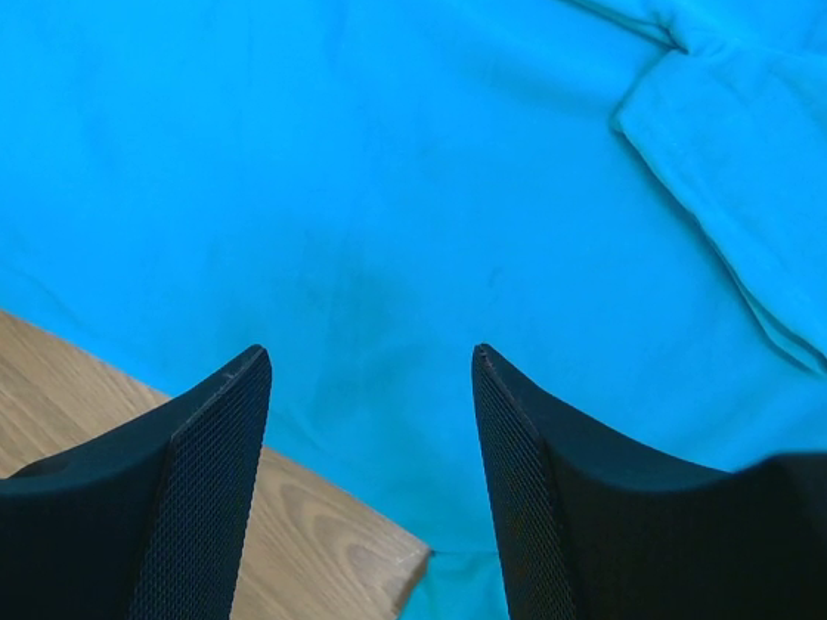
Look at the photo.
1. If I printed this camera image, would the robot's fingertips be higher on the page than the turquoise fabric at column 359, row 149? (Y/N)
N.
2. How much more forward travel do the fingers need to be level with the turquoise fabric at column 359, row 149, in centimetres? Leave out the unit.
14
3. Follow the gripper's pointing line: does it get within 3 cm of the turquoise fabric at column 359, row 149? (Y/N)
N.
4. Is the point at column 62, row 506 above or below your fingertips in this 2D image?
Below.
